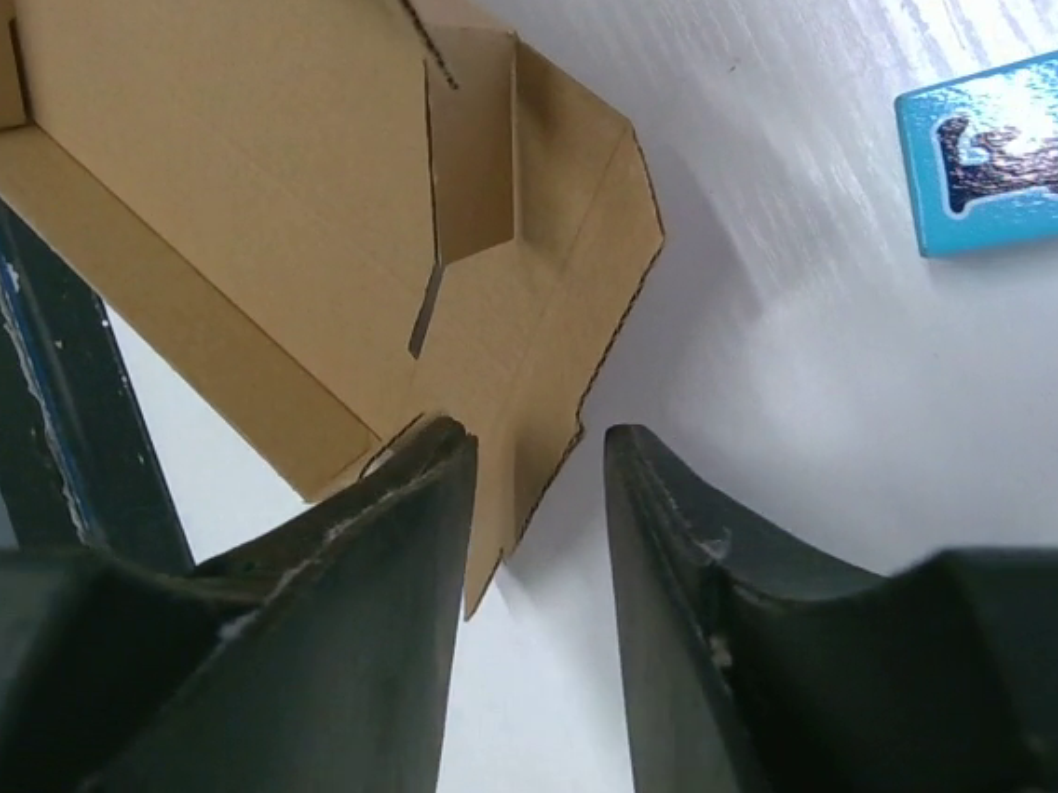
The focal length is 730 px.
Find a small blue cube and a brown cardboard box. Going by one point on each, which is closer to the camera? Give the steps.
Small blue cube: at (1006, 146), depth: about 11.8 cm
Brown cardboard box: at (373, 224), depth: about 19.7 cm
Comparison: 11.8 < 19.7
Answer: small blue cube
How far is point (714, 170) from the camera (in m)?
0.161
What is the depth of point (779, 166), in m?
0.154
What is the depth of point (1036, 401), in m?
0.136
